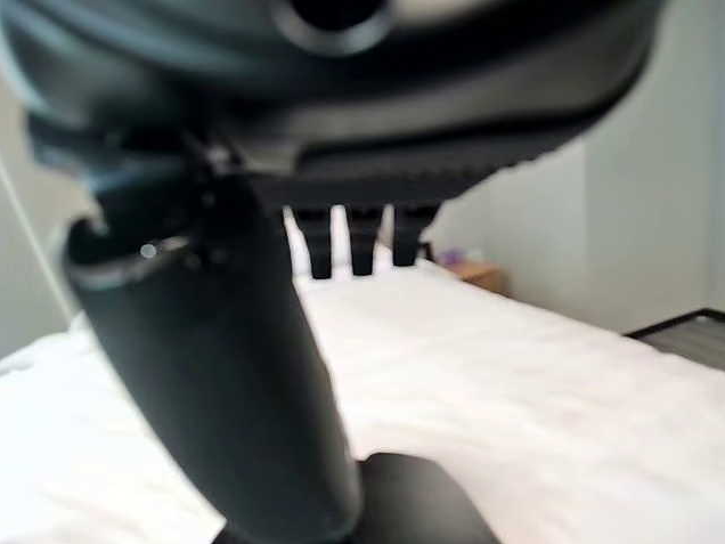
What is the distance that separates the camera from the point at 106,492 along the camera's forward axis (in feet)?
1.377

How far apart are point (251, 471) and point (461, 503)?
225 millimetres

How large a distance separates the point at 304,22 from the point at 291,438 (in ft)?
0.222

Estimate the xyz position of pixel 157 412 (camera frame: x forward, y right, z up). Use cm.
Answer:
(5.9, -3.6, -2.5)

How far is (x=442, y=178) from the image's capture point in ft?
0.219

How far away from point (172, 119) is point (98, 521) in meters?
0.523

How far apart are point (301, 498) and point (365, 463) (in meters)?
0.230

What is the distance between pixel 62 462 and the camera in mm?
497

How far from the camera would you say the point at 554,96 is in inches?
1.96

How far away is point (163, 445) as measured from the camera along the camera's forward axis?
63mm

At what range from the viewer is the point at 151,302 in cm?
5.1

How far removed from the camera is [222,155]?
5.3 cm

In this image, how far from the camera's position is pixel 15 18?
0.040 m

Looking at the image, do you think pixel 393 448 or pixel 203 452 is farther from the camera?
pixel 393 448

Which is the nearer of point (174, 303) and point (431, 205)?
point (174, 303)

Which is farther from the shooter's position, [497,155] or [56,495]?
[56,495]

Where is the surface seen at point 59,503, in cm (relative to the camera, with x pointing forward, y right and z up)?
(41.8, -38.3, -29.3)
